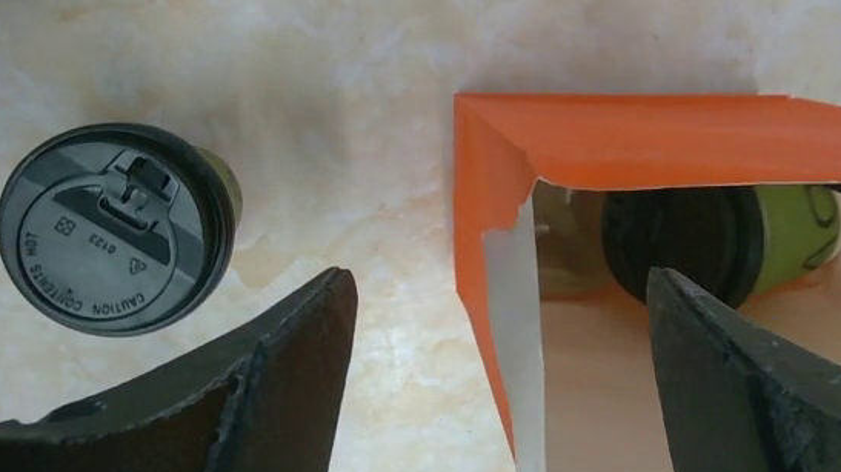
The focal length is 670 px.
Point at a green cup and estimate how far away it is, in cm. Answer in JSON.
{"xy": [744, 239], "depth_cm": 29.4}
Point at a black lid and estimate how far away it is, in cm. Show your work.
Position in the image: (116, 219)
Opposite edges: (116, 125), (116, 334)
Size in pixels = 334 - 125 = 209 px
Actual size ≈ 8.5 cm
Distance from the camera = focal length × actual size / size in pixels = 670 × 8.5 / 209 = 27.2 cm
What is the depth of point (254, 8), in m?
0.373
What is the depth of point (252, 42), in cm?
37.6
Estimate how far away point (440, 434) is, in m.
0.423
